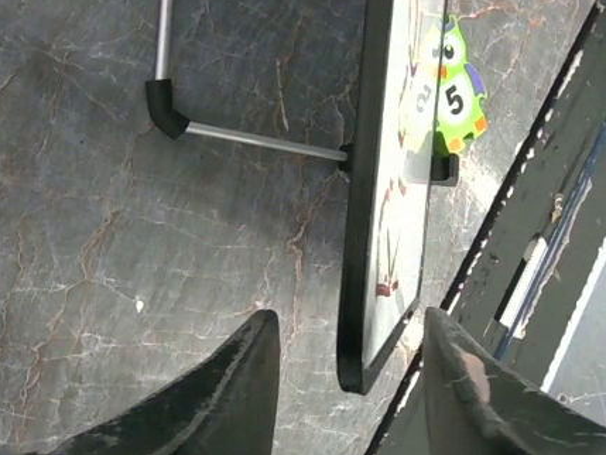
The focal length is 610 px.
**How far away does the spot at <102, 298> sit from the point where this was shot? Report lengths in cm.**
26.2 centimetres

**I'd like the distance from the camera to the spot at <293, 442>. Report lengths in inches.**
12.5 inches

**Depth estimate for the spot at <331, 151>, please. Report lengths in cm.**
31.7 centimetres

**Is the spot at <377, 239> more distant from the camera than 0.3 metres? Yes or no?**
no

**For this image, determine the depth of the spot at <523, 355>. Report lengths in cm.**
41.1 centimetres

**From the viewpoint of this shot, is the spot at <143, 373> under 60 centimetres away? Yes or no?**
yes

